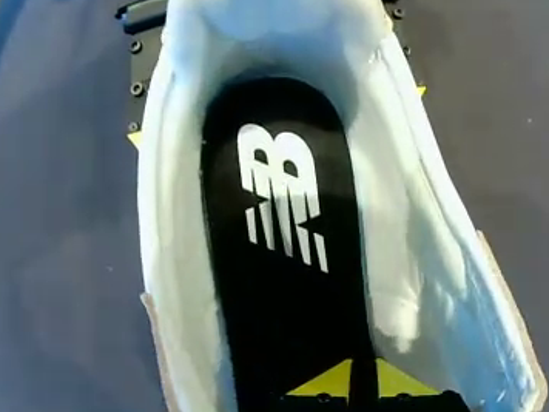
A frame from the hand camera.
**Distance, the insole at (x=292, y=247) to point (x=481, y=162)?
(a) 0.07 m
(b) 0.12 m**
b

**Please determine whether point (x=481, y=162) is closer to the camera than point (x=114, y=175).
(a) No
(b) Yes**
b

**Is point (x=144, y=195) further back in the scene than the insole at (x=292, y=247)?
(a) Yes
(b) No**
b

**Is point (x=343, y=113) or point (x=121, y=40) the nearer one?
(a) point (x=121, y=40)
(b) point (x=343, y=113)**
b

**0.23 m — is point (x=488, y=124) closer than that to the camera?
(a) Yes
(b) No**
a

